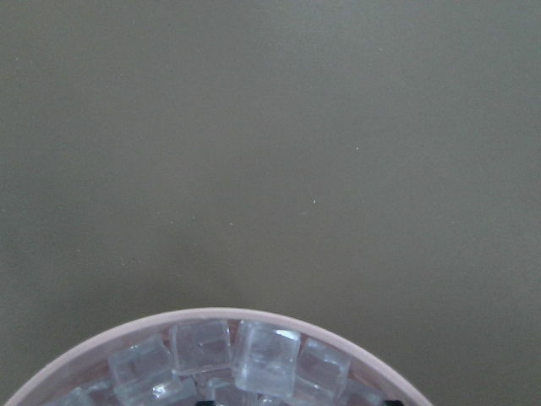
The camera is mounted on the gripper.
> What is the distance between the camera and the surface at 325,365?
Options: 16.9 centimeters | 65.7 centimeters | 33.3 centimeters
16.9 centimeters
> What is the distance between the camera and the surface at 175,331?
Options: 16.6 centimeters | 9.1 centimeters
16.6 centimeters
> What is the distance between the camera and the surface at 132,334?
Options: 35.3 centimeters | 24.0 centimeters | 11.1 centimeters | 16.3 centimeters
16.3 centimeters
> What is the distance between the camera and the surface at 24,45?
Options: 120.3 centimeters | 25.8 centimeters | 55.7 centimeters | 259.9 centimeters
25.8 centimeters
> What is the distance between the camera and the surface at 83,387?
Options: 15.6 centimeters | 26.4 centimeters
15.6 centimeters
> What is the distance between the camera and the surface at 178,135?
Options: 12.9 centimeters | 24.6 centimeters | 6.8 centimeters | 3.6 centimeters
24.6 centimeters
